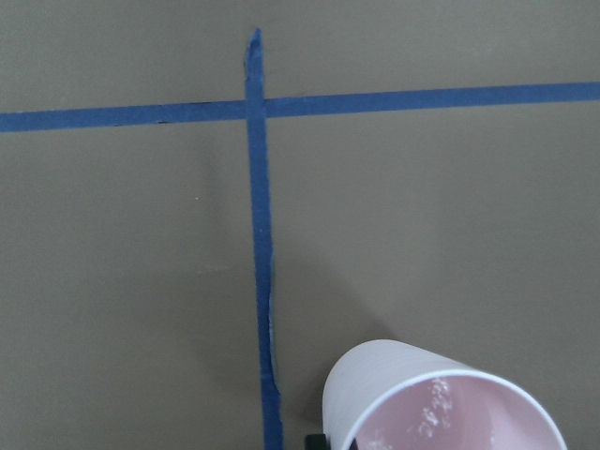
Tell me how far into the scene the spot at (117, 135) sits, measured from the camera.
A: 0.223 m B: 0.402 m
A: 0.223 m
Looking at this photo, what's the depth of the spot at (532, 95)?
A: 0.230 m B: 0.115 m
A: 0.230 m
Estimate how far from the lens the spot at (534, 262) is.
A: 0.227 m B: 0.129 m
A: 0.227 m
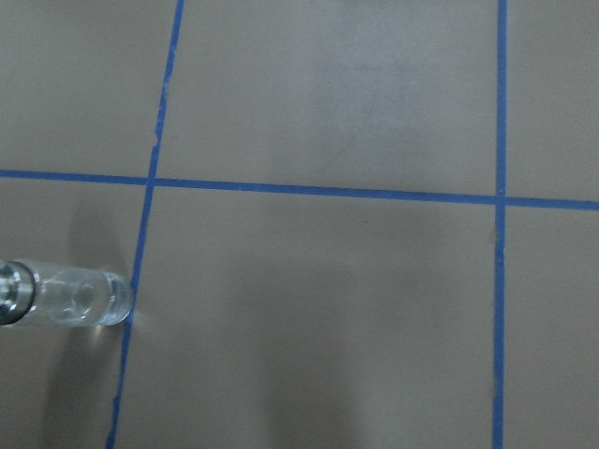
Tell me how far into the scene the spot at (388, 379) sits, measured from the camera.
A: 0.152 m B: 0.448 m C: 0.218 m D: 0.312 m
B: 0.448 m
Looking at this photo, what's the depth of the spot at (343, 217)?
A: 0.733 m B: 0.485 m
B: 0.485 m
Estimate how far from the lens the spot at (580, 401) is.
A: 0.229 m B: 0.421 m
B: 0.421 m
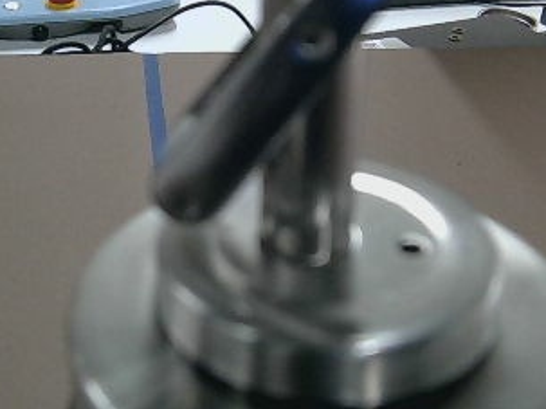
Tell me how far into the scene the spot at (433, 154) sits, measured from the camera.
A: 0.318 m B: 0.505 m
B: 0.505 m
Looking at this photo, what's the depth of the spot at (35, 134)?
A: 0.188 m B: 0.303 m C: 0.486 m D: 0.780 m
C: 0.486 m
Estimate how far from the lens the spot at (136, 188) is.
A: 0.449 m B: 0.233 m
A: 0.449 m
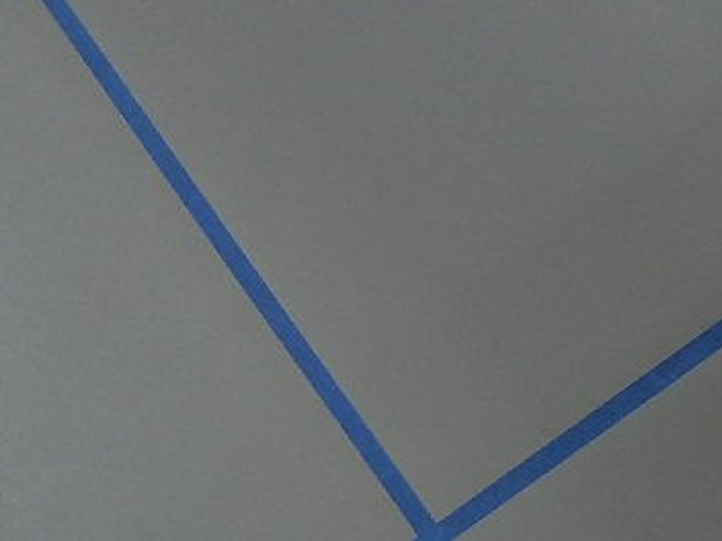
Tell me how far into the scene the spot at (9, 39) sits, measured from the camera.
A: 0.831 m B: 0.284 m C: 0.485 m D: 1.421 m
C: 0.485 m
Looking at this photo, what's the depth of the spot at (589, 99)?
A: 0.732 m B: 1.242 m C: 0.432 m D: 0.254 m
C: 0.432 m
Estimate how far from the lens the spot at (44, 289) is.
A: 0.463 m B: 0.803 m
A: 0.463 m
